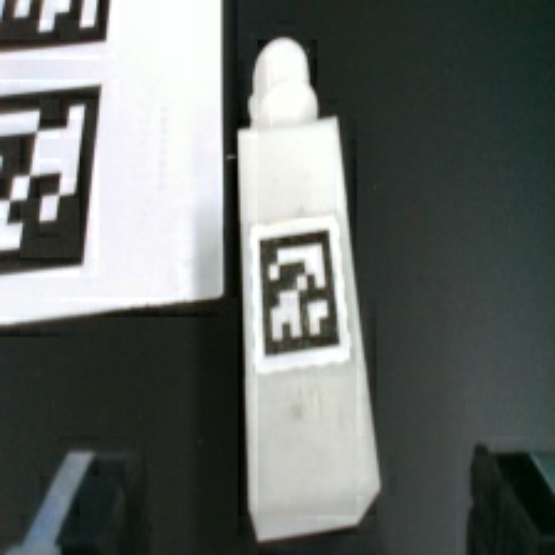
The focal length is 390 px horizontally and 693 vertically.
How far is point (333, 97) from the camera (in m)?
0.16
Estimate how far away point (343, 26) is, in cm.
17.3
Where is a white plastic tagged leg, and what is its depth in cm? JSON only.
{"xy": [313, 462], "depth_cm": 9.3}
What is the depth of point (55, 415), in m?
0.13
